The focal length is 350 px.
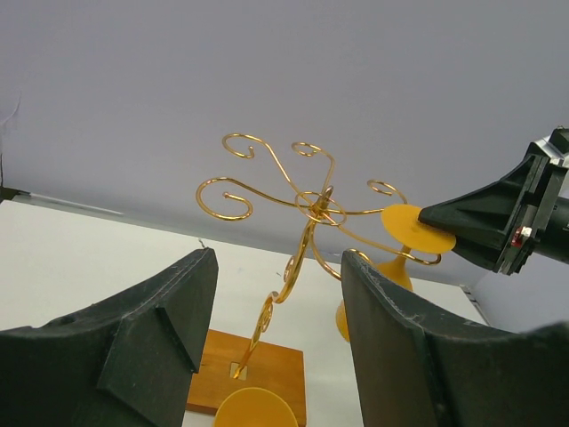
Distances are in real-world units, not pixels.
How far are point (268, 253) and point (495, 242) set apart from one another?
1.790 feet

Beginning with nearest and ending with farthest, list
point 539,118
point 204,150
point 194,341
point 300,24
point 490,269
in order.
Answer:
point 194,341 < point 490,269 < point 300,24 < point 204,150 < point 539,118

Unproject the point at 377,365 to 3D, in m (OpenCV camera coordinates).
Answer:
(0.022, 0.037, 0.086)

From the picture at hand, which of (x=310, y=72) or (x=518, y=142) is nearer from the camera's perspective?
(x=310, y=72)

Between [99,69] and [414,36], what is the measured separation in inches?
20.82

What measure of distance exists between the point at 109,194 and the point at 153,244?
141 millimetres

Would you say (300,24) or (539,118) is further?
(539,118)

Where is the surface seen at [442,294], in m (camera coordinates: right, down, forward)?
(0.412, 0.206, 0.926)

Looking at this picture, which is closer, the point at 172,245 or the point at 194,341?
the point at 194,341

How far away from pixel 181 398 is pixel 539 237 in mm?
304

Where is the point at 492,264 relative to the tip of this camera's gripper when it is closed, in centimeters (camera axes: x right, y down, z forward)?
(18.7, 2.7, 16.0)

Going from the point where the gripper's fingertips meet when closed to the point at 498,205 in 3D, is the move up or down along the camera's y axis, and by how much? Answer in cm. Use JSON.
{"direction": "up", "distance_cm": 2.6}

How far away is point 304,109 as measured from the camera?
2.115ft

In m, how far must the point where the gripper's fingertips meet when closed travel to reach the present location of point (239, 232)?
0.663

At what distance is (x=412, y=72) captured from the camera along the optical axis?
627 mm

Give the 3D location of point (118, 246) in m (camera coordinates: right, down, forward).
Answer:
(-0.316, 0.055, 0.644)

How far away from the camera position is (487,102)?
0.684 m

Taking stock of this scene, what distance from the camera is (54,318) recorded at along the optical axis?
49.4 cm

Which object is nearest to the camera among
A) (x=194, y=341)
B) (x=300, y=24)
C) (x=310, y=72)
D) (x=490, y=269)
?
(x=194, y=341)

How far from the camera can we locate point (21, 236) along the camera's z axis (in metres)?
0.582

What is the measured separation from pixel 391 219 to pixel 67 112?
22.63 inches

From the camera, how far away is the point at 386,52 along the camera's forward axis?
1.965 feet

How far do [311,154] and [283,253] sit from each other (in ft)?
0.884

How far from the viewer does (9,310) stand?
1.575 feet

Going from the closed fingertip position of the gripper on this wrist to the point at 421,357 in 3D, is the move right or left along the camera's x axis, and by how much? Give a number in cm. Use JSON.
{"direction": "right", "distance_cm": 2.7}

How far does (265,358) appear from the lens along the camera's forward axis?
549 millimetres

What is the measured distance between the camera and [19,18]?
1.657 feet
